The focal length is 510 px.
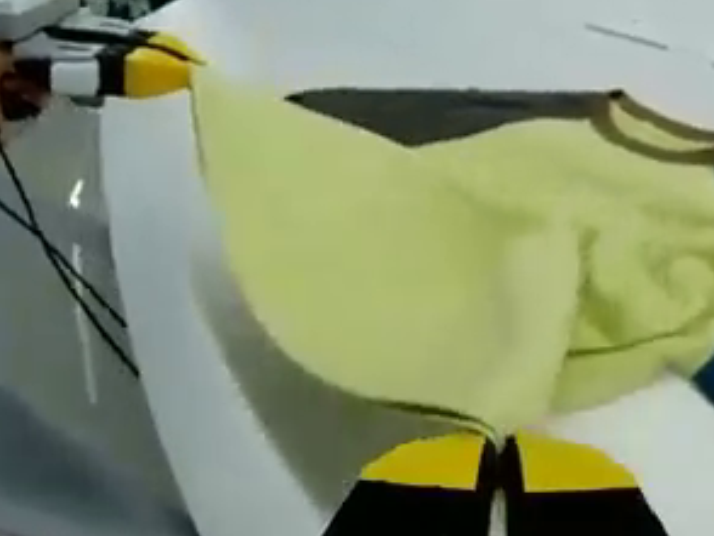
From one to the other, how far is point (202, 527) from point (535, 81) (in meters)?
0.471

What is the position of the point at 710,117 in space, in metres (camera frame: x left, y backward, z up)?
(-0.289, -0.340, 0.121)

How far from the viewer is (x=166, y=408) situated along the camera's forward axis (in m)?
0.338

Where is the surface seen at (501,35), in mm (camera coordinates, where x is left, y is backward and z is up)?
(-167, -558, 281)

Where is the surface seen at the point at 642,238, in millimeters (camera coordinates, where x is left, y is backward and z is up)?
(-175, -283, 15)

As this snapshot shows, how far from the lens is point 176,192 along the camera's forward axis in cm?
54.5

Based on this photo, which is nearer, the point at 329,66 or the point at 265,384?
the point at 265,384

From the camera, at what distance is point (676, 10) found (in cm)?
47.8

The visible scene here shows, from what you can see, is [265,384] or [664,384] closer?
[664,384]

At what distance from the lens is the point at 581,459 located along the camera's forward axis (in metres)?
0.092

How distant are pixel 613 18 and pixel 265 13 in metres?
0.740

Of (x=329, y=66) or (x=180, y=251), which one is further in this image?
(x=329, y=66)

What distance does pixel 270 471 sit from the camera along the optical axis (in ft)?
0.912

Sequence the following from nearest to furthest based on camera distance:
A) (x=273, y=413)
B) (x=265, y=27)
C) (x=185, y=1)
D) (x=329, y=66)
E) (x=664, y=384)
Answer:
(x=664, y=384) → (x=273, y=413) → (x=329, y=66) → (x=265, y=27) → (x=185, y=1)

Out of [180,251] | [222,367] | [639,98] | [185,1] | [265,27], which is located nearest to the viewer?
[222,367]

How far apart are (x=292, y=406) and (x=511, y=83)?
0.367 metres

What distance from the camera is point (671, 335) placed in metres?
0.233

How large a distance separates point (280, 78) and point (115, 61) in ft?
1.408

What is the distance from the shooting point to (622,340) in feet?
0.803

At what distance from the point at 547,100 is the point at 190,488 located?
42.1 cm

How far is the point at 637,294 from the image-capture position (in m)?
0.258

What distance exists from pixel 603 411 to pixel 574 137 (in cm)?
23.4

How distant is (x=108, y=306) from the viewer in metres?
0.453
